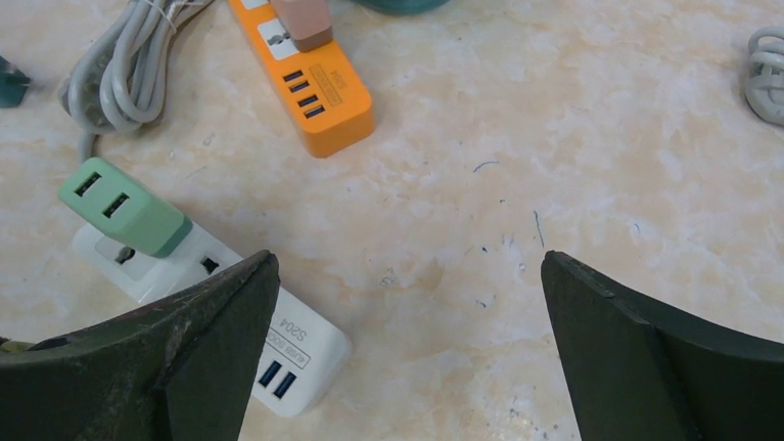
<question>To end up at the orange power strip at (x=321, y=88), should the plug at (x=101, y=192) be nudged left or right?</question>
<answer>right</answer>
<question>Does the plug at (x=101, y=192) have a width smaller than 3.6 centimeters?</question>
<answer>Yes.</answer>
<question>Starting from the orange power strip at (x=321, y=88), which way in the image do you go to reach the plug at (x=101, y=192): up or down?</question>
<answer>down</answer>
